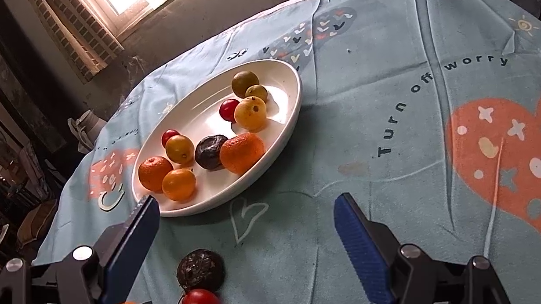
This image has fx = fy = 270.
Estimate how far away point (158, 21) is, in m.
1.159
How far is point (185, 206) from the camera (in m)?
0.284
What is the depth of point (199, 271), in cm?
20.0
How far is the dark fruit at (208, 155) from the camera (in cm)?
31.6
